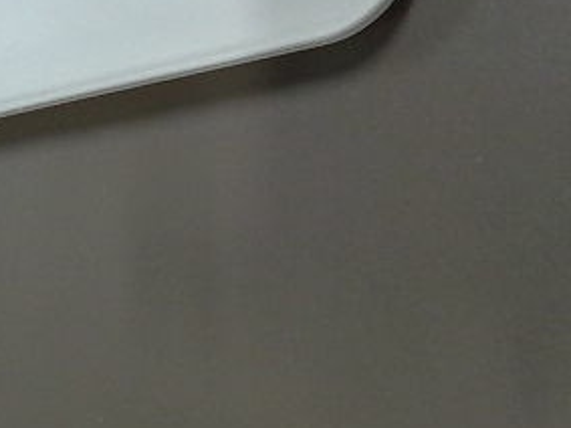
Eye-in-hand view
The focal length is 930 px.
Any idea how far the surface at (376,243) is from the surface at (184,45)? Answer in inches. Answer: About 4.0 inches, straight-line.
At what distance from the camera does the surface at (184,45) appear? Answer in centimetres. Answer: 33.2 centimetres from the camera.
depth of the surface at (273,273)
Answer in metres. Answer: Around 0.309 metres.
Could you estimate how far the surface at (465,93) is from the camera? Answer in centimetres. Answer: Around 28.9 centimetres.
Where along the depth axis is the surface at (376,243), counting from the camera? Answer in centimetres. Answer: It's 29.5 centimetres away.
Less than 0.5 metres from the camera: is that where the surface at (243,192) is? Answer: yes
